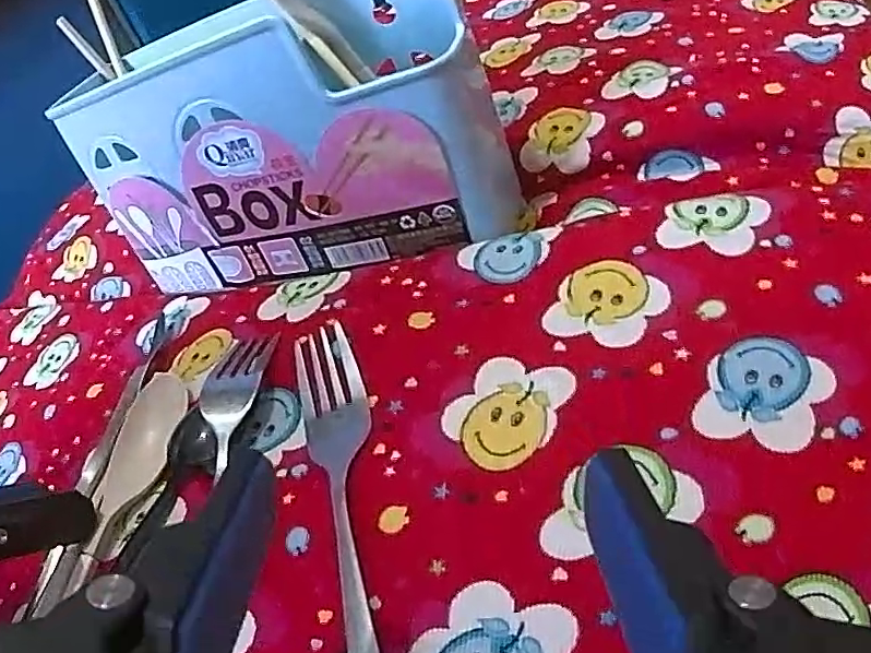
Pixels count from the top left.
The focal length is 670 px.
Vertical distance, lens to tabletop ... 15.1 cm.
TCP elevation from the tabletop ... 4.5 cm.
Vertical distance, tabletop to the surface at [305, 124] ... 6.2 cm.
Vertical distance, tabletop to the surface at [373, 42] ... 6.4 cm.
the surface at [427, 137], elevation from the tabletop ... 4.3 cm.
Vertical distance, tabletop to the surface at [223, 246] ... 1.9 cm.
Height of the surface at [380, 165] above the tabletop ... 3.7 cm.
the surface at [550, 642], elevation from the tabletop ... 0.0 cm.
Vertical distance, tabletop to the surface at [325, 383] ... 0.0 cm.
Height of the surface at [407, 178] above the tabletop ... 2.9 cm.
